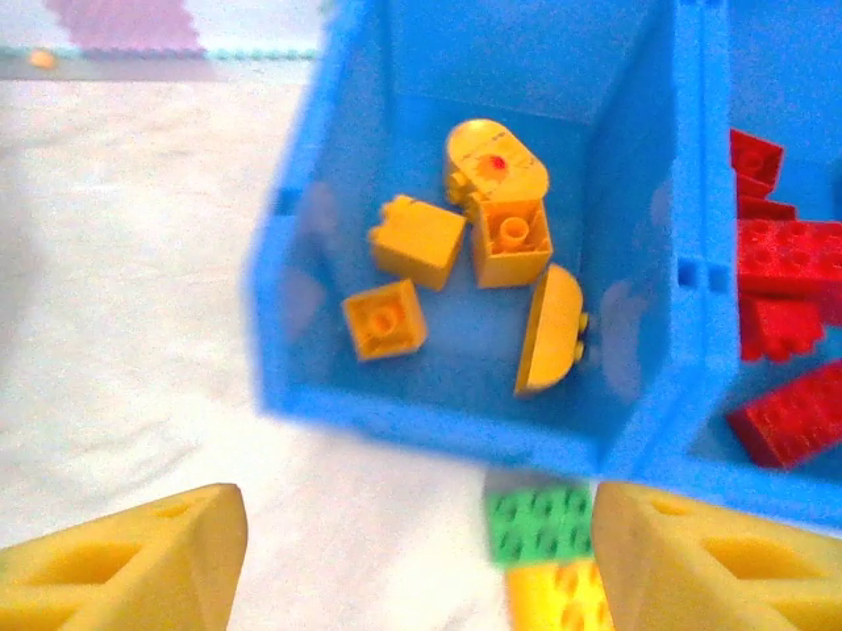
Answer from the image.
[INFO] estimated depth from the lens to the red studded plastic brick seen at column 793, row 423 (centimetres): 24.5
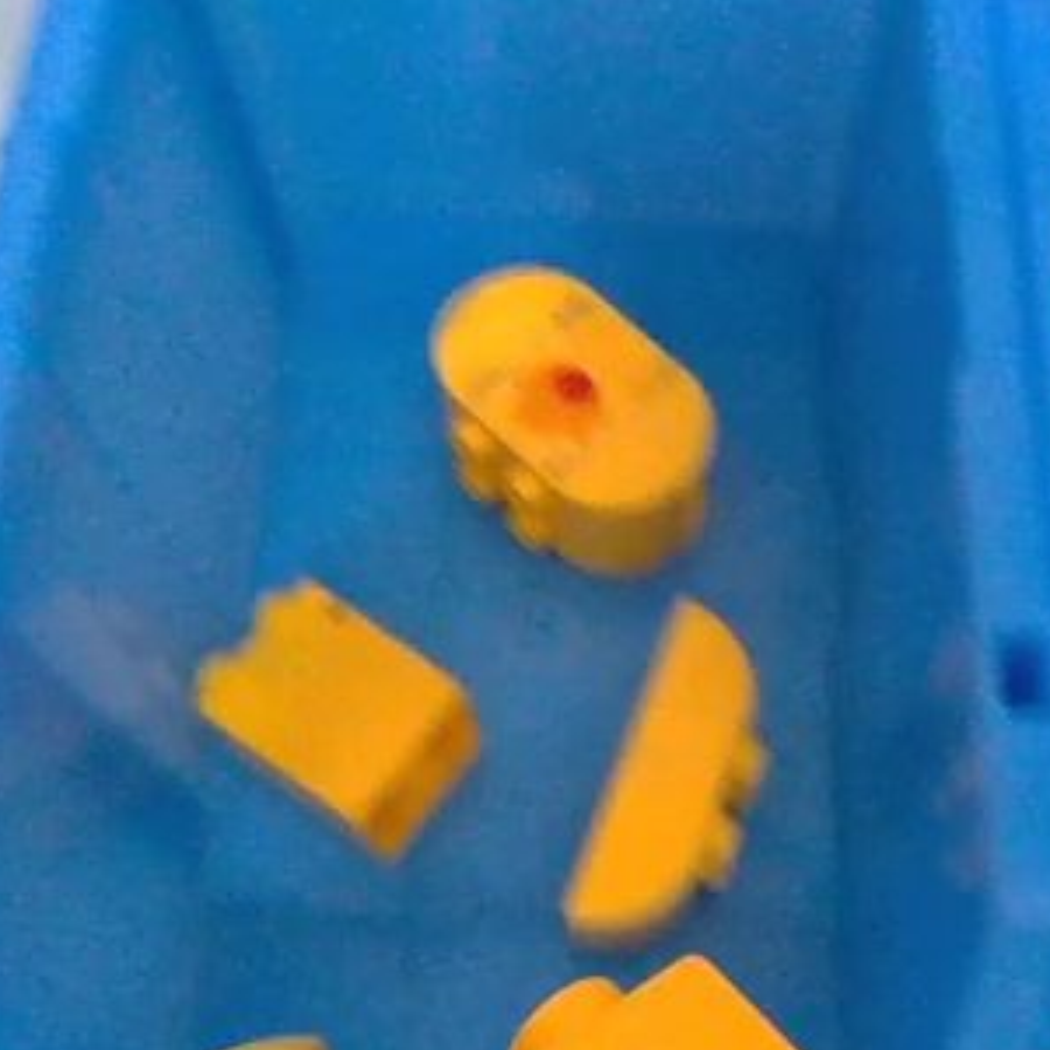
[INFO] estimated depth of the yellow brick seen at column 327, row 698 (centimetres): 24.9
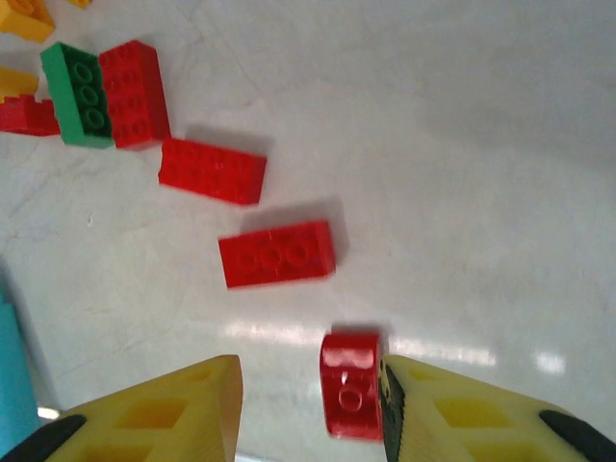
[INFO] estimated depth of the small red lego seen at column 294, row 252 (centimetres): 21.1
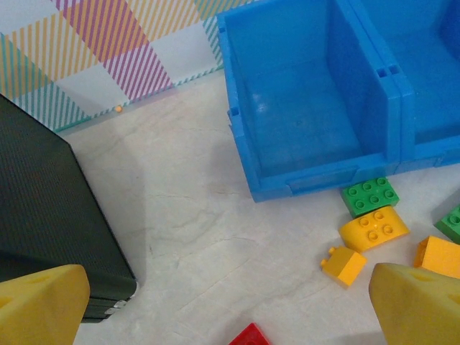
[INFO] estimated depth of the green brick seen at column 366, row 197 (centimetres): 30.5
